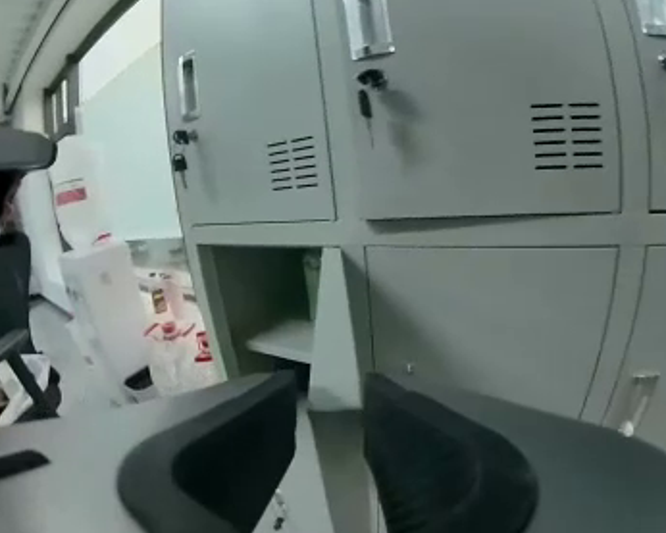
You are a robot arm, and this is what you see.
Is pixel column 179, row 264 less than 72 centimetres out from the lens? Answer yes or no.
=> no
Where along the depth axis is pixel column 403, row 333, counting from the camera in centimetres?
=> 34.1
Estimate the distance from the camera to pixel column 499, row 322. Report lengths in centimetres.
=> 28.7
Tell me the distance between pixel column 231, row 322 and pixel column 179, row 264. Report lengths in centimetres.
=> 150.3
Can you estimate how far pixel column 187, row 372 is from pixel column 403, row 333 in centimetres?
=> 102.7
hey which is further back, pixel column 231, row 322 or pixel column 478, row 356
=> pixel column 231, row 322
